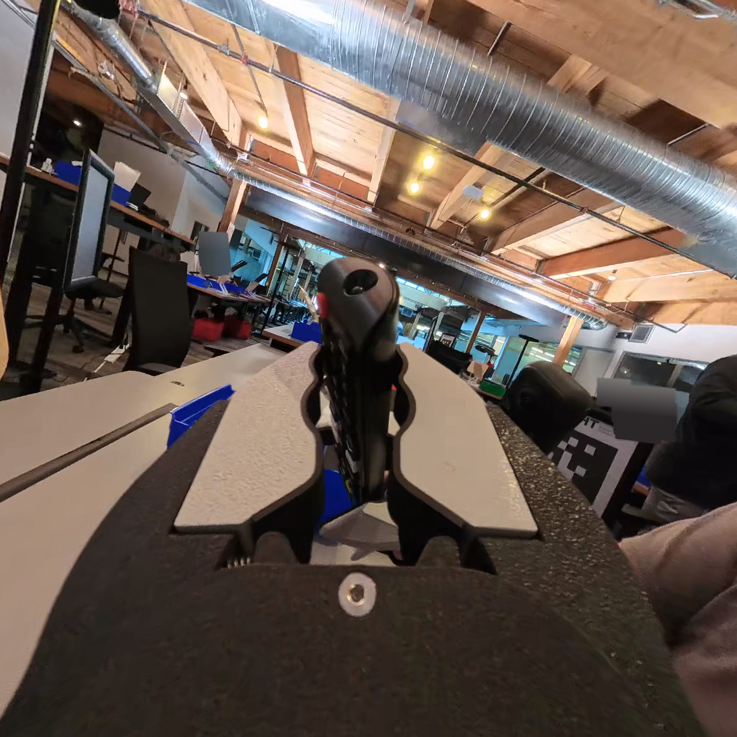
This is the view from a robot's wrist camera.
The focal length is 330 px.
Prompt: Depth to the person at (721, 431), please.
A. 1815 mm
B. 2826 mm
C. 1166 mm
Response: C

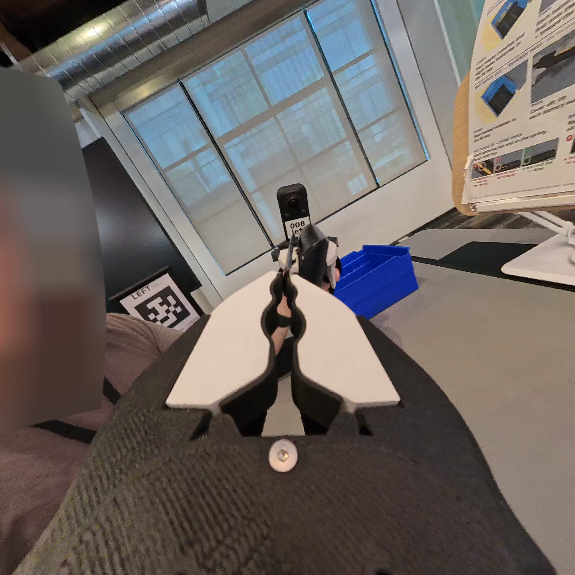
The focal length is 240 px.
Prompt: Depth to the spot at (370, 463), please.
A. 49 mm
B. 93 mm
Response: A

